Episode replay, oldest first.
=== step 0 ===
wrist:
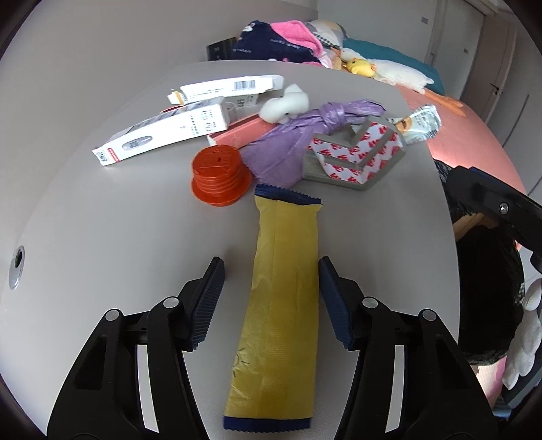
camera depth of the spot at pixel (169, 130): 17 cm
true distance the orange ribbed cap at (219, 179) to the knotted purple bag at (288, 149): 8 cm
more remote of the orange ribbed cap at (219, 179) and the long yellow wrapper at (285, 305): The orange ribbed cap
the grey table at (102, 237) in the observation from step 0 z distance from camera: 13 cm
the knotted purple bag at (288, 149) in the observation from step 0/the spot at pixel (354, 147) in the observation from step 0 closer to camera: The spot at pixel (354, 147) in the observation from step 0
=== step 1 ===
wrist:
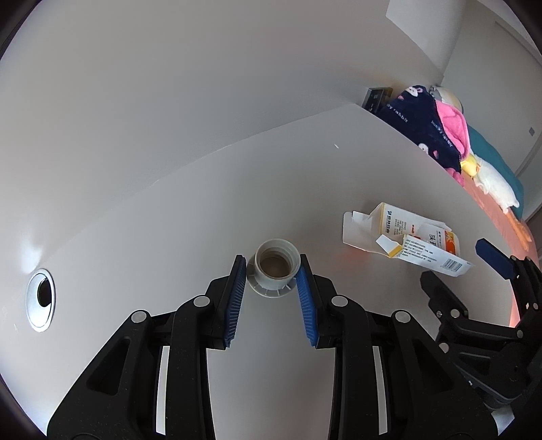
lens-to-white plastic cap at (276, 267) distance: 12 cm
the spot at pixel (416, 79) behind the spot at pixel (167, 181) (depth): 41 cm
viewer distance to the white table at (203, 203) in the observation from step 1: 18 cm
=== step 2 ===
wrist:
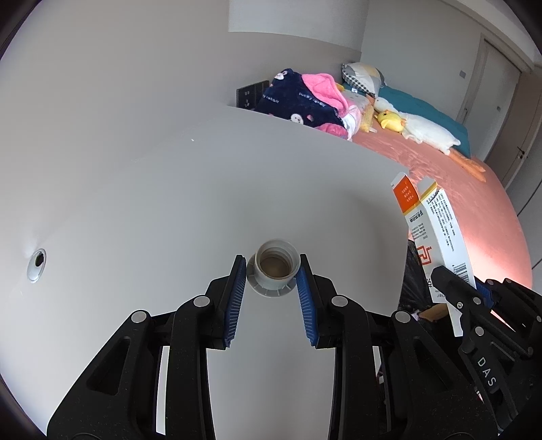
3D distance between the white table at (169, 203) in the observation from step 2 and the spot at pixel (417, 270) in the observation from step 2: 50 cm
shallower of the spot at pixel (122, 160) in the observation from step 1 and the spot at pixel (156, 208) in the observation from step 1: The spot at pixel (122, 160) in the observation from step 1
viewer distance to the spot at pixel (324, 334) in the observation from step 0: 10 cm
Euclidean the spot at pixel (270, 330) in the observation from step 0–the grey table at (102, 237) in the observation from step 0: 16 cm
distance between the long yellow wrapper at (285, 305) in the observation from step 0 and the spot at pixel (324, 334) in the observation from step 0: 4 cm
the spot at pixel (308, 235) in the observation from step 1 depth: 18 cm
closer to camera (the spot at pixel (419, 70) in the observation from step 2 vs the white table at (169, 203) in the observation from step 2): The white table at (169, 203) in the observation from step 2
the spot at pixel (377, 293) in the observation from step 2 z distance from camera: 21 cm
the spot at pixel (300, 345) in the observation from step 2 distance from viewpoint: 17 cm
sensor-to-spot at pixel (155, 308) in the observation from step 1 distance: 12 cm
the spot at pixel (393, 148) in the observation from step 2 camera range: 103 cm
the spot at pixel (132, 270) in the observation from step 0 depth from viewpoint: 12 cm
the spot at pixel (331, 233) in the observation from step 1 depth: 18 cm
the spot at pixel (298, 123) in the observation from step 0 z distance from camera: 18 cm
